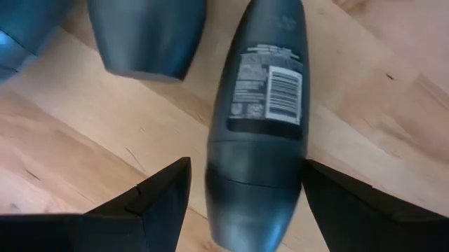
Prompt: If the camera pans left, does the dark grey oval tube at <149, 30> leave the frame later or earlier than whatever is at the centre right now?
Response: Later.

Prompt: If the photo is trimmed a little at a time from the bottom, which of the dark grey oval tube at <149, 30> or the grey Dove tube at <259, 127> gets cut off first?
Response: The grey Dove tube.

